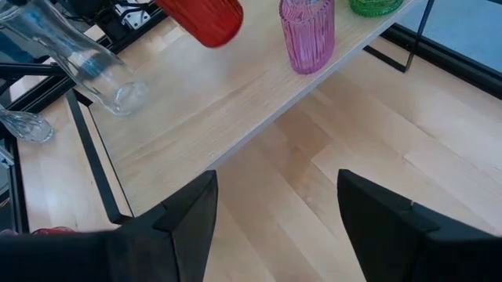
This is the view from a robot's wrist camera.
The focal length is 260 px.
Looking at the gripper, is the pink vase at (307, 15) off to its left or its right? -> Right.
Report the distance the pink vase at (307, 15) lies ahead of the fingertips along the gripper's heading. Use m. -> 0.139 meters.
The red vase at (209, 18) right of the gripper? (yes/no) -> No.
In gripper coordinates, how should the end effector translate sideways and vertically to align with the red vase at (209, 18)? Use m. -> 0.048 meters left, 0.078 meters up.
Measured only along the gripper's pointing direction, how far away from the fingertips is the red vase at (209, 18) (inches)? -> 6.4 inches.
